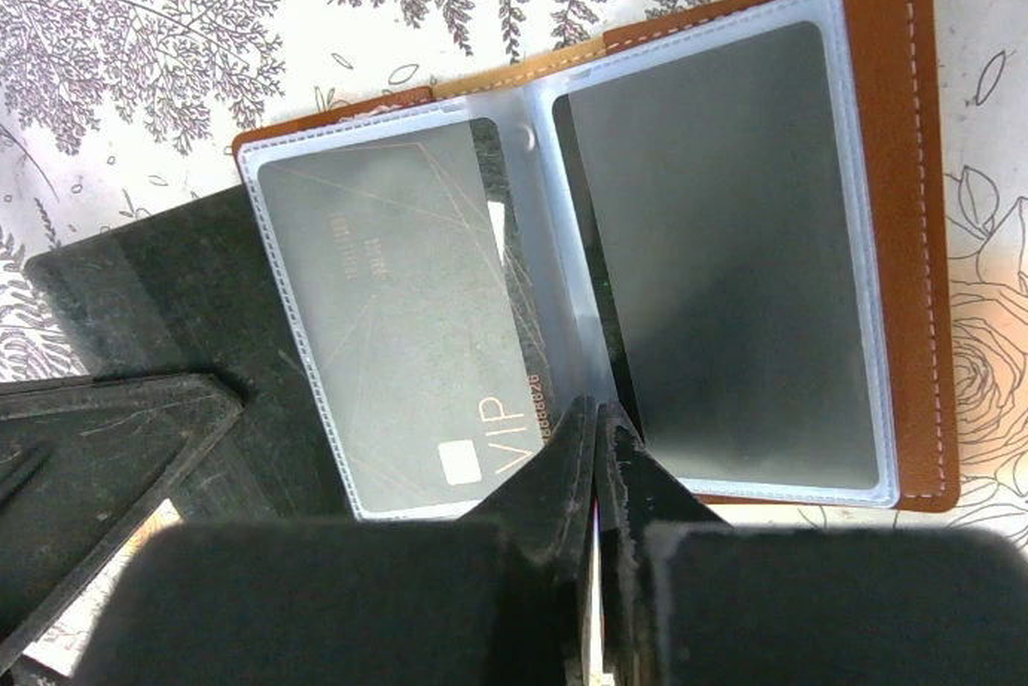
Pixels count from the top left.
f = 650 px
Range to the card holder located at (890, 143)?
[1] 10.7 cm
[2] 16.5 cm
1
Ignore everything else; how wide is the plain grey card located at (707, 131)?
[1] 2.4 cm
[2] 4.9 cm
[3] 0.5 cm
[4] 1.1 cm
2
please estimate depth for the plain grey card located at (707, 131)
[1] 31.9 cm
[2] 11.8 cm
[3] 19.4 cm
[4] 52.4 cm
2
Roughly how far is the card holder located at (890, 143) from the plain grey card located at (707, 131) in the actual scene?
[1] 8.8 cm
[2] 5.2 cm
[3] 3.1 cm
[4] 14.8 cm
3
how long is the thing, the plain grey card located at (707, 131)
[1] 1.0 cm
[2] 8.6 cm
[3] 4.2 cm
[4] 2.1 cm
2
